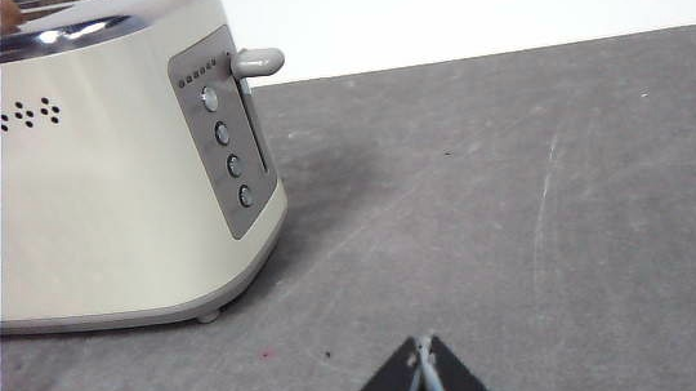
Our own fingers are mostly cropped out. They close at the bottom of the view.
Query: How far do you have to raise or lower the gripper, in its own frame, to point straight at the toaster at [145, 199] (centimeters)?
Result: Go 2.0 centimeters down.
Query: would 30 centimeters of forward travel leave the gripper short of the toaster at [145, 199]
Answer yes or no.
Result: No.
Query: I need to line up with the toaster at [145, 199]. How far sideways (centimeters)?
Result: 14.8 centimeters left.
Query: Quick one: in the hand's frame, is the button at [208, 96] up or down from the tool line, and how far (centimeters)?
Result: It's 2.8 centimeters up in the gripper's frame.
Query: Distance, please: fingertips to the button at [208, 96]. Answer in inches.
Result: The gap is 10.5 inches.
